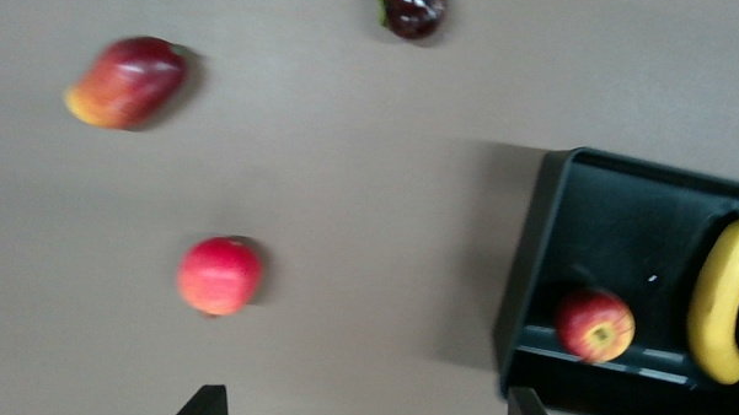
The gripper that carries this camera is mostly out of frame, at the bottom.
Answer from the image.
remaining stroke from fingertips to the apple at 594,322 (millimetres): 292
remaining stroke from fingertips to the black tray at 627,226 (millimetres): 344
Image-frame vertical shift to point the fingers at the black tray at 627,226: up
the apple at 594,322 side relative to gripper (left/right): right
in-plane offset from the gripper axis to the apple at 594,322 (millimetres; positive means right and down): 200, 51
